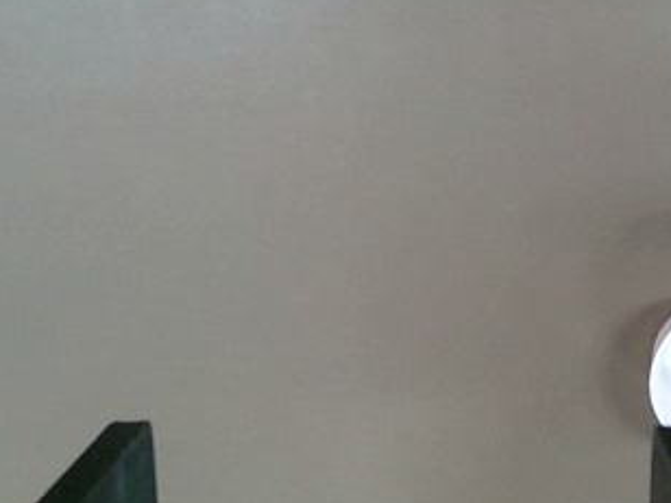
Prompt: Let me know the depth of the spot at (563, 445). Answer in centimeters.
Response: 65.7 centimeters

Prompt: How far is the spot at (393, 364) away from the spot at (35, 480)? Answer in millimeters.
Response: 306 millimeters

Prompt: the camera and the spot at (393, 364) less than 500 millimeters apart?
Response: no

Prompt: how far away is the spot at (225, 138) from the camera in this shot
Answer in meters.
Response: 0.633 meters

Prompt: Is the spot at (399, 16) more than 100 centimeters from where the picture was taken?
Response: no

